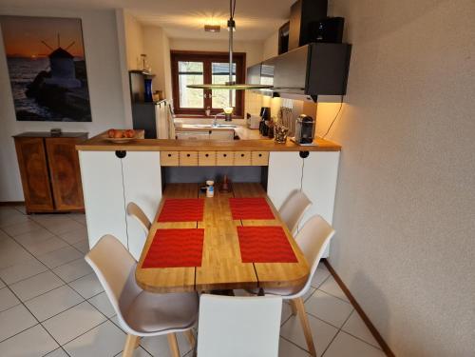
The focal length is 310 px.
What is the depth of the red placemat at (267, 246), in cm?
168.8
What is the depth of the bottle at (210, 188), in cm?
242.6
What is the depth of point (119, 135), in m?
2.50
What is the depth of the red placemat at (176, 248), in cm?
163.6
